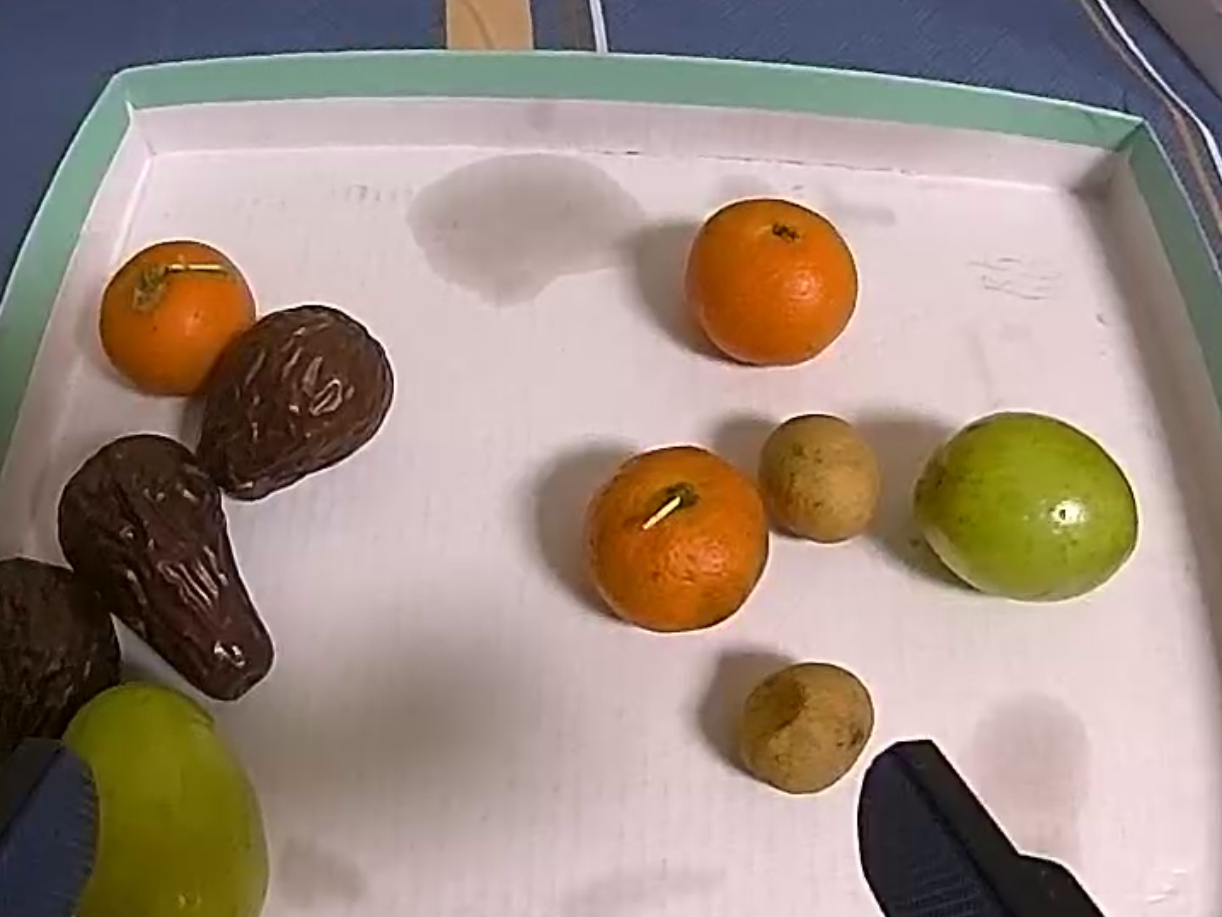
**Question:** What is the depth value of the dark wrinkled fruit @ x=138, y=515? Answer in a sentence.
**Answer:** The camera is separated from the dark wrinkled fruit @ x=138, y=515 by 7.5 in.

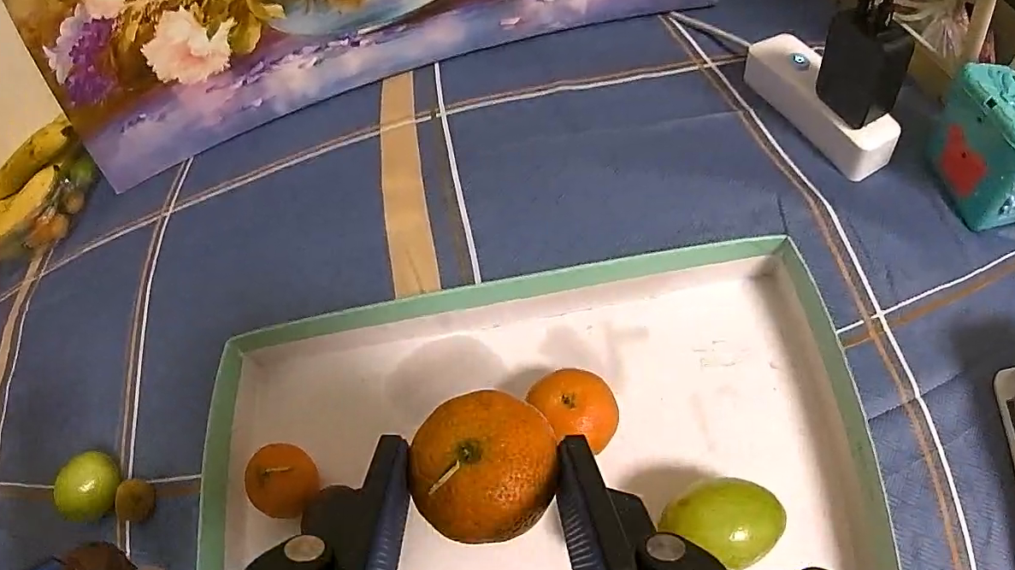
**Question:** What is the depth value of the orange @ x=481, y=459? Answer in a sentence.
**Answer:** The camera is separated from the orange @ x=481, y=459 by 4.1 in.

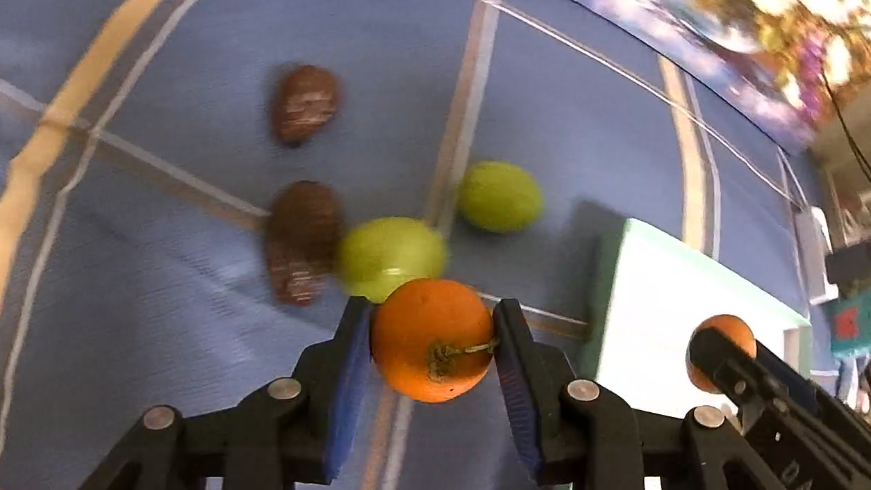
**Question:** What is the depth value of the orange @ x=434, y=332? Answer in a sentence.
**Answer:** The camera is separated from the orange @ x=434, y=332 by 3.9 in.

